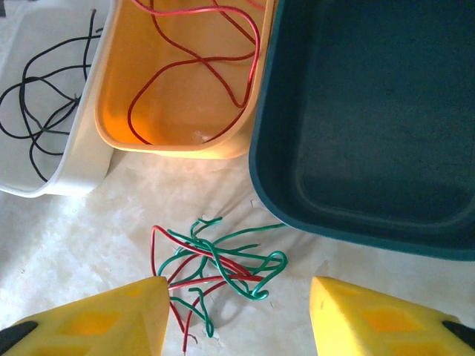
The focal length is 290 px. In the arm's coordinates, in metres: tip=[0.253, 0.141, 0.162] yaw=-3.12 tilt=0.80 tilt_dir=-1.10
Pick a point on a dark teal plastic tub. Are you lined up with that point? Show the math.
Dark teal plastic tub: pixel (361, 156)
Going straight down, the gripper lands at: (316, 269)
Gap right in the picture ~ 0.042 m
Gap up in the picture ~ 0.086 m
Picture right, in the arm's axes = (cos(yaw), sin(yaw)) = (cos(-3.12), sin(-3.12)) = (-1.000, -0.022)
Picture up, in the arm's axes = (-sin(yaw), cos(yaw)) = (0.022, -1.000)
Move = gap right * picture right + gap up * picture up = 0.042 * (-1.000, -0.022) + 0.086 * (0.022, -1.000) = (-0.040, -0.087) m
Goal = tip + move = (0.253, 0.141) + (-0.040, -0.087) = (0.213, 0.054) m
Length of the move = sqrt((-0.040)**2 + (-0.087)**2) = 0.096 m
Lined up (within 0.02 m)? 0.096 >= 0.02, so no
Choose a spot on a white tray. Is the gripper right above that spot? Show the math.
White tray: pixel (52, 21)
Going straight down, the gripper lands at: (316, 269)
Gap right in the picture ~ -0.300 m
Gap up in the picture ~ 0.300 m
Picture right, in the arm's axes = (cos(yaw), sin(yaw)) = (cos(-3.12), sin(-3.12)) = (-1.000, -0.022)
Picture up, in the arm's axes = (-sin(yaw), cos(yaw)) = (0.022, -1.000)
Move = gap right * picture right + gap up * picture up = -0.300 * (-1.000, -0.022) + 0.300 * (0.022, -1.000) = (0.307, -0.293) m
Goal = tip + move = (0.253, 0.141) + (0.307, -0.293) = (0.560, -0.152) m
Length of the move = sqrt(0.307**2 + (-0.293)**2) = 0.424 m
Lined up (within 0.02 m)? 0.424 >= 0.02, so no
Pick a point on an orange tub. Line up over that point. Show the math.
Orange tub: pixel (187, 107)
Going straight down, the gripper lands at: (316, 269)
Gap right in the picture ~ -0.120 m
Gap up in the picture ~ 0.162 m
Picture right, in the arm's axes = (cos(yaw), sin(yaw)) = (cos(-3.12), sin(-3.12)) = (-1.000, -0.022)
Picture up, in the arm's axes = (-sin(yaw), cos(yaw)) = (0.022, -1.000)
Move = gap right * picture right + gap up * picture up = -0.120 * (-1.000, -0.022) + 0.162 * (0.022, -1.000) = (0.124, -0.159) m
Goal = tip + move = (0.253, 0.141) + (0.124, -0.159) = (0.377, -0.018) m
Length of the move = sqrt(0.124**2 + (-0.159)**2) = 0.202 m
Lined up to begin with (within 0.02 m)? 0.202 >= 0.02, so no
